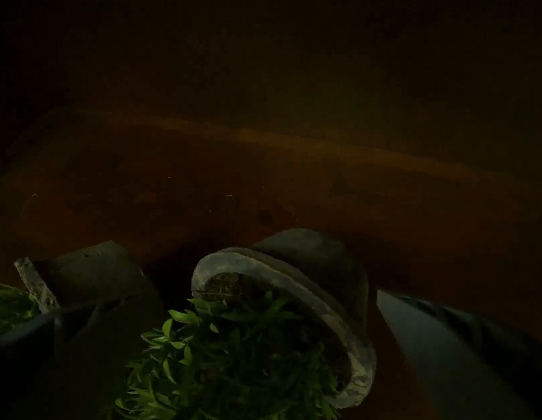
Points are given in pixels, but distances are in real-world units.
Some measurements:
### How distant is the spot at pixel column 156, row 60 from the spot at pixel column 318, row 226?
~23.3cm

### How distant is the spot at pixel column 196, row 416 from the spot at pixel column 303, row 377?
~4.2cm

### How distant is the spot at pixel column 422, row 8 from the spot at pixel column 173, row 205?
~24.7cm

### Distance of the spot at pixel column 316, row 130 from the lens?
~30.3cm

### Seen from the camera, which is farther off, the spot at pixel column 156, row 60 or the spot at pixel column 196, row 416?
the spot at pixel column 156, row 60

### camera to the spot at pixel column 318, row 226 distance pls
~25.5cm

